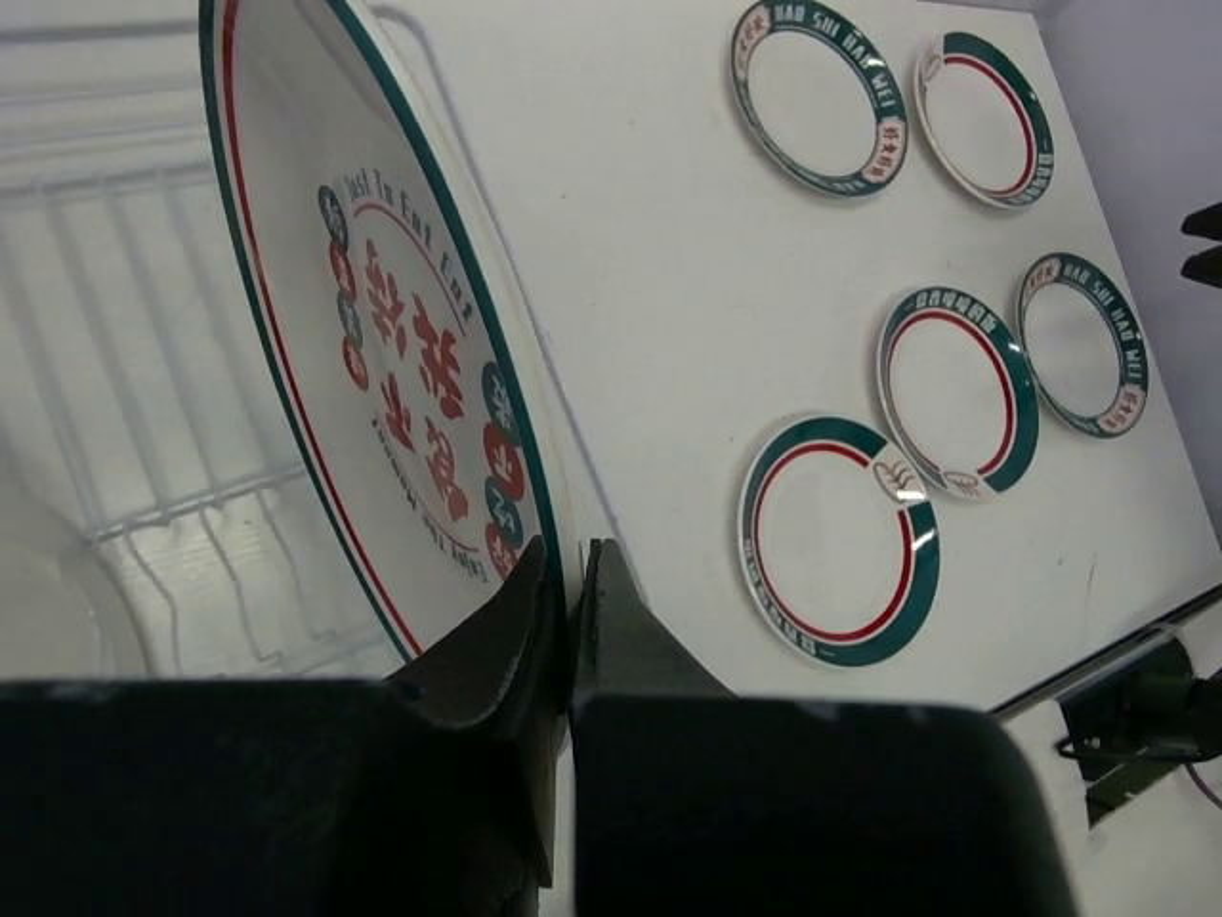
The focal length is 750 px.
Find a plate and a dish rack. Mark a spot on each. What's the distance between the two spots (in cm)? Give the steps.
Plate: at (842, 587), depth ≈ 59.8 cm
Dish rack: at (142, 421), depth ≈ 42.0 cm
Difference across the image ≈ 46.9 cm
Depth difference = 59.8 - 42.0 = 17.8 cm
Total distance = sqrt(difference across the image^2 + depth difference^2) = sqrt(46.9^2 + 17.8^2) = 50.2 cm
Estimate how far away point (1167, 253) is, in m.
0.838
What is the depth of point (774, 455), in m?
0.592
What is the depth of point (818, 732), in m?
0.032
